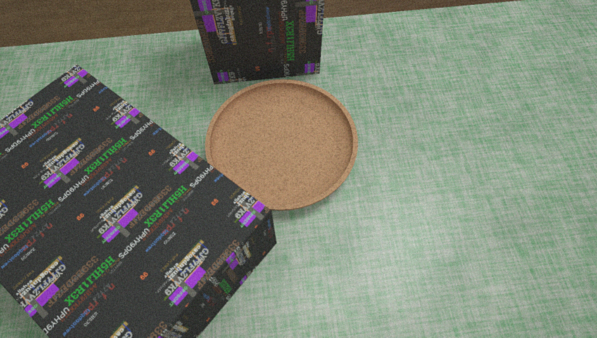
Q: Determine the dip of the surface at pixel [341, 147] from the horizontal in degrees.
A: 23
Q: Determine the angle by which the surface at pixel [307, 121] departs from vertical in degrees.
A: 90
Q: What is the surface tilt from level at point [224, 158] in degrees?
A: 21
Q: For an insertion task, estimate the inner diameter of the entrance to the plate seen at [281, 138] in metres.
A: 0.133
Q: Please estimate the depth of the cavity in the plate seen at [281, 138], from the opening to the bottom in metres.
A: 0.013
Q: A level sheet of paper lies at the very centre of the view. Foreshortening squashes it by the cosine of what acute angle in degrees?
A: 28
